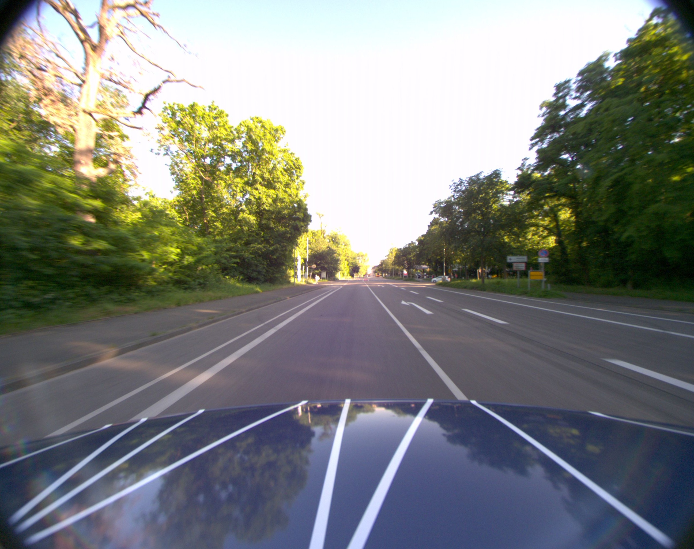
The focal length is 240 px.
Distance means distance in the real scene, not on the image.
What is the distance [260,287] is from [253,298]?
20.0 ft

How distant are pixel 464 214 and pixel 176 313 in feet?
84.2

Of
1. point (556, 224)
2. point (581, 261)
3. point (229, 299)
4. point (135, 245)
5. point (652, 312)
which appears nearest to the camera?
point (135, 245)

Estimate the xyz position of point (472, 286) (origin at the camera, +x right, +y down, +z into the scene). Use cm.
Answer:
(1294, 97, 2531)

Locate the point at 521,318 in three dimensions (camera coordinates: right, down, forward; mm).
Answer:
(6245, 1501, 8789)

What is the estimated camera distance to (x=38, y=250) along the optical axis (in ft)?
22.7

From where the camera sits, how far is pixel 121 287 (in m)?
10.5

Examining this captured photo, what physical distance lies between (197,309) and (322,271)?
52.1 meters

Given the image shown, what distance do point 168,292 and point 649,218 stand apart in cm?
2466

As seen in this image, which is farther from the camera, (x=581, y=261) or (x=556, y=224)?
(x=556, y=224)

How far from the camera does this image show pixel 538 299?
16262 millimetres

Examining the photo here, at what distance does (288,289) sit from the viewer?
2680 centimetres

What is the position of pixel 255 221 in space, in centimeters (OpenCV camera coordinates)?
(-1048, -626, 2750)

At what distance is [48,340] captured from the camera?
631 centimetres

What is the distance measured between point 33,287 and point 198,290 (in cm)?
763

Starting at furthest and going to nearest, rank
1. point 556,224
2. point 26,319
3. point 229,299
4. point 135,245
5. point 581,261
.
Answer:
point 556,224 → point 581,261 → point 229,299 → point 135,245 → point 26,319

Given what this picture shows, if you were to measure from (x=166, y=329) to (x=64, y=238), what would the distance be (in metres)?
4.66

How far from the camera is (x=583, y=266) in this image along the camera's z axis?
72.9 feet

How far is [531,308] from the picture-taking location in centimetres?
1146

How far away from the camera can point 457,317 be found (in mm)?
8836

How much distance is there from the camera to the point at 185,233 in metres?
14.5

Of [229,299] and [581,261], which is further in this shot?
[581,261]

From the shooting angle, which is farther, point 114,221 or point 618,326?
point 114,221
